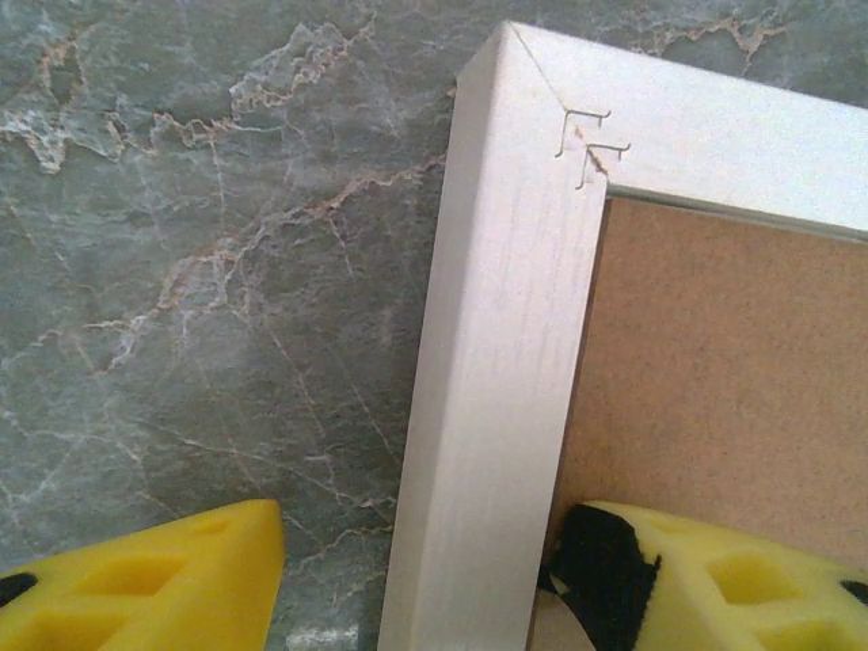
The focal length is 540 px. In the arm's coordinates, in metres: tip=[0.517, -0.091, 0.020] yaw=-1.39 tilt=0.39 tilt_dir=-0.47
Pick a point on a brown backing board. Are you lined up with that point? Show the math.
Brown backing board: pixel (722, 396)
Spot straight below the gripper: (434, 524)
Error right in the image: about 0.053 m
Error up in the image: about 0.020 m
Image right, in the arm's axes = (cos(yaw), sin(yaw)) = (cos(-1.39), sin(-1.39)) = (0.180, -0.984)
Image up, in the arm's axes = (-sin(yaw), cos(yaw)) = (0.984, 0.180)
Move = error right * image right + error up * image up = 0.053 * (0.180, -0.984) + 0.020 * (0.984, 0.180) = (0.029, -0.049) m
New position = tip + move = (0.517, -0.091) + (0.029, -0.049) = (0.546, -0.140) m
Length of the move = sqrt(0.029^2 + (-0.049)^2) = 0.057 m
Lined up (within 0.02 m)? 0.057 >= 0.02, so no
